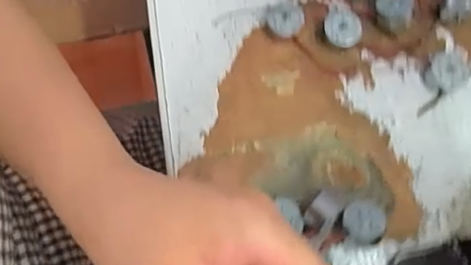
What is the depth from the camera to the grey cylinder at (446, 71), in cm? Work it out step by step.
Edges: (425, 86), (466, 55)
Real size parallel to the image plane ~ 3.2 cm
Apparent size = sqrt((466 - 425)**2 + (86 - 55)**2) = 51 px
Focal length ~ 480 px
Depth = focal length * real size / apparent size = 480 * 3.2 / 51 = 30.1 cm
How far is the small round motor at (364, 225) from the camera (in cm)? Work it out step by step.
Edges: (364, 198), (364, 246)
Real size parallel to the image plane ~ 2.7 cm
Apparent size = 246 - 198 = 48 px
Depth = focal length * real size / apparent size = 480 * 2.7 / 48 = 27.0 cm
